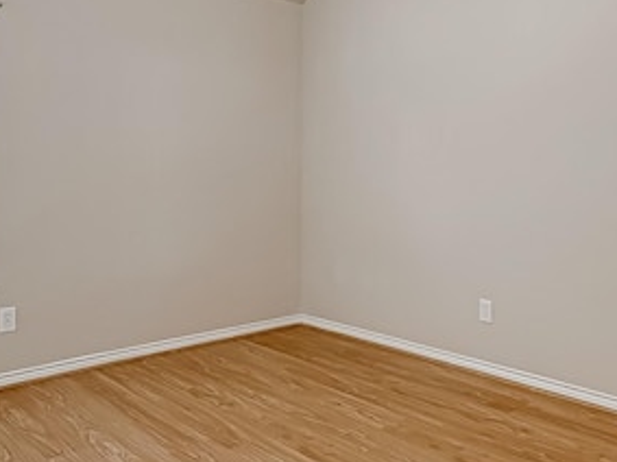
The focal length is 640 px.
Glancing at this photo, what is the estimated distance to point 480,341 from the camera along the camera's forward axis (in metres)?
3.70

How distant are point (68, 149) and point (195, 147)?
84 cm

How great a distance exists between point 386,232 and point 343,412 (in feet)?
4.68

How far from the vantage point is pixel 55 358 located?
386cm

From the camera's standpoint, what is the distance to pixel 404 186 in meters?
4.09

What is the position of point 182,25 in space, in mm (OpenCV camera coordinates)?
(-830, -1379, 4189)

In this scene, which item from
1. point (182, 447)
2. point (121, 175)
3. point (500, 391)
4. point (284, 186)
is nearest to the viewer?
point (182, 447)

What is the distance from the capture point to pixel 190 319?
14.5ft

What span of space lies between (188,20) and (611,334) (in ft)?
10.5

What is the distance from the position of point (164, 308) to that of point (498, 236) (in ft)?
7.17

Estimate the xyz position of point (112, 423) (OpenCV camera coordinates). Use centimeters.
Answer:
(-89, 88, 312)

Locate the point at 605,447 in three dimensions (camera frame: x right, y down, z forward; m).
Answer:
(1.26, 0.91, 2.69)

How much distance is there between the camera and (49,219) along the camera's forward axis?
12.4 ft

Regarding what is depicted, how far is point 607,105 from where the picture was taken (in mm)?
2978

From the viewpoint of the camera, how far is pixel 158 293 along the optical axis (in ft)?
14.0

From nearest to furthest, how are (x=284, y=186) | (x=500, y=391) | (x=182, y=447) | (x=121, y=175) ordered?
(x=182, y=447) → (x=500, y=391) → (x=121, y=175) → (x=284, y=186)

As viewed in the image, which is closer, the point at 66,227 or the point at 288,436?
the point at 288,436

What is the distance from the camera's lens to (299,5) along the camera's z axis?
15.6 feet

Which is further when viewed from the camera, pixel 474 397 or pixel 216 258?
pixel 216 258

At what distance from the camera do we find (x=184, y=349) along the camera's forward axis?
433cm

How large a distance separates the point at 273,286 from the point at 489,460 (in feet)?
8.19

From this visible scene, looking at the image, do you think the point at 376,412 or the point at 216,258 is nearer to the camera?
the point at 376,412

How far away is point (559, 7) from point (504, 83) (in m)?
0.49
